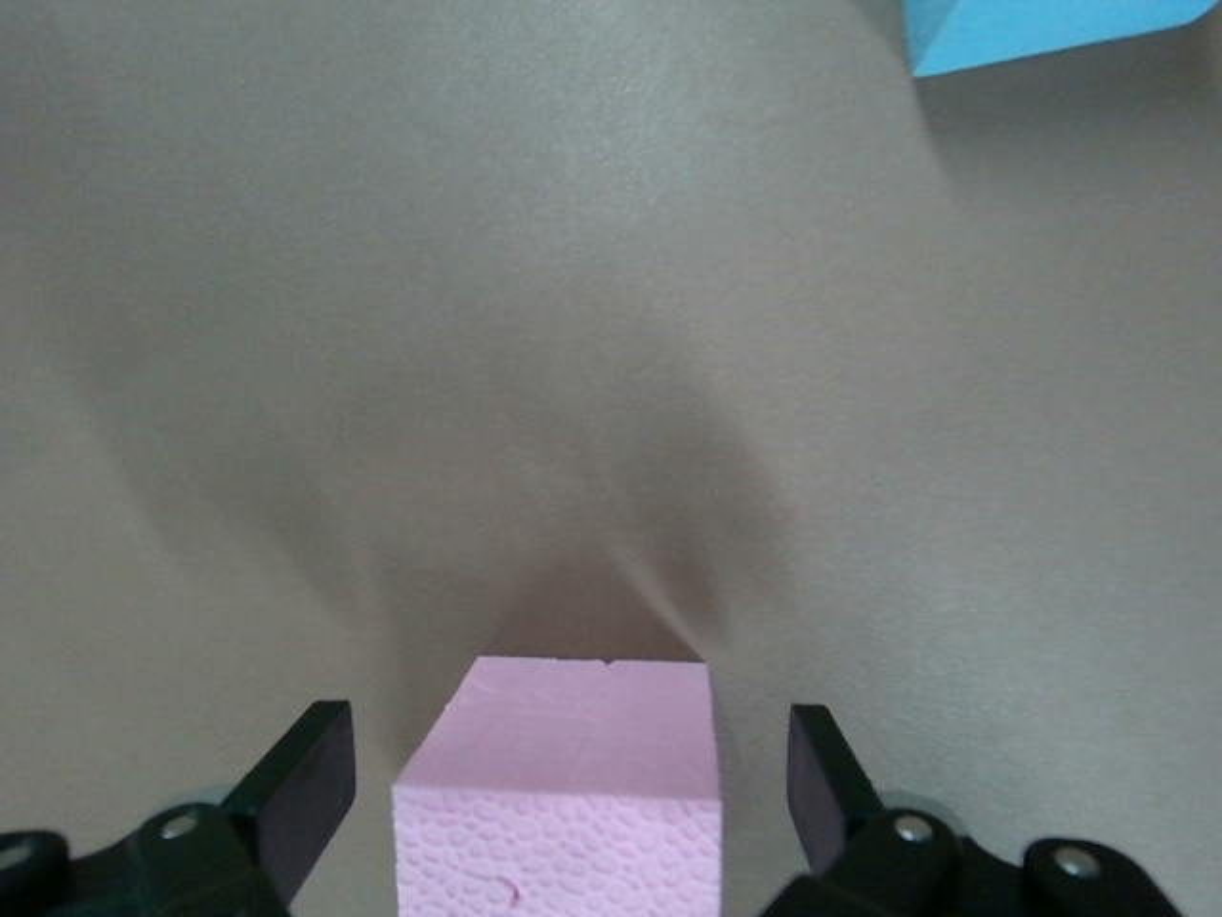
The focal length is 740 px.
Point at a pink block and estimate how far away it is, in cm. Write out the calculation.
Position in the image: (558, 793)
Endpoints: (396, 787), (718, 787)
Span in pixels = 718 - 396 = 322 px
Real span ≈ 5.9 cm
Depth = focal length × real span / span in pixels = 740 × 5.9 / 322 = 13.6 cm
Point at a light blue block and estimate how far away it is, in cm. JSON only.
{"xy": [951, 33], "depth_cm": 14.7}
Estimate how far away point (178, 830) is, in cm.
10.3
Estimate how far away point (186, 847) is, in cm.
9.9
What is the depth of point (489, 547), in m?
0.191
